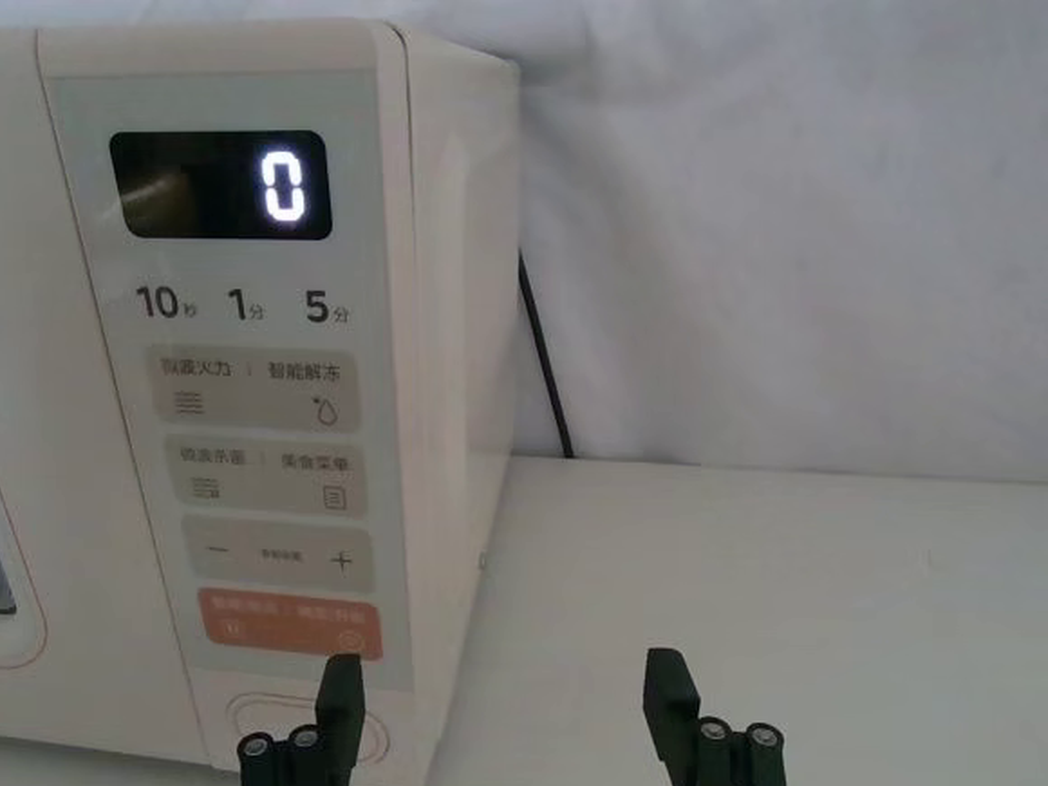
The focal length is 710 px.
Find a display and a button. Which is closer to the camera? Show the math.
Display: at (190, 185), depth ≈ 16.2 cm
Button: at (246, 618), depth ≈ 21.8 cm
Depths: 16.2 < 21.8
Closer to the camera: display
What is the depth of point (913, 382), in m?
0.429
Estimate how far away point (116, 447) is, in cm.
19.7
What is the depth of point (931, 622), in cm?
34.1
